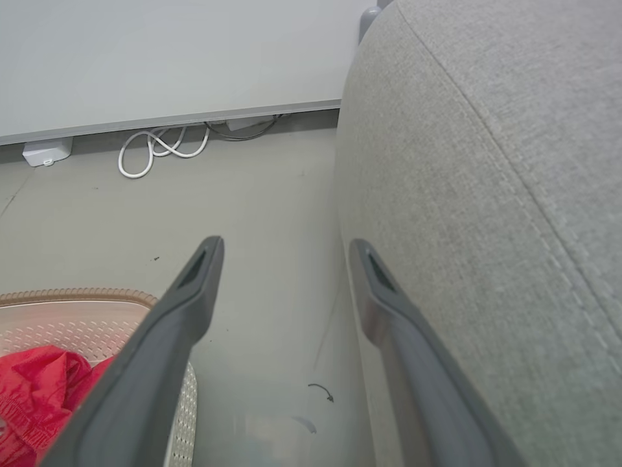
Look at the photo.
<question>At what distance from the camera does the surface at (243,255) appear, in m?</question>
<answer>about 0.510 m</answer>
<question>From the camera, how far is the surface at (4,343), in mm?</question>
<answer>about 326 mm</answer>
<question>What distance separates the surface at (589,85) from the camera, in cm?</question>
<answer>about 13.8 cm</answer>
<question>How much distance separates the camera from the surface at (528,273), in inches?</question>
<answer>about 4.5 in</answer>
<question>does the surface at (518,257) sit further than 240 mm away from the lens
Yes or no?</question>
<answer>no</answer>
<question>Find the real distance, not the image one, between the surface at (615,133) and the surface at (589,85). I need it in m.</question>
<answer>about 0.033 m</answer>
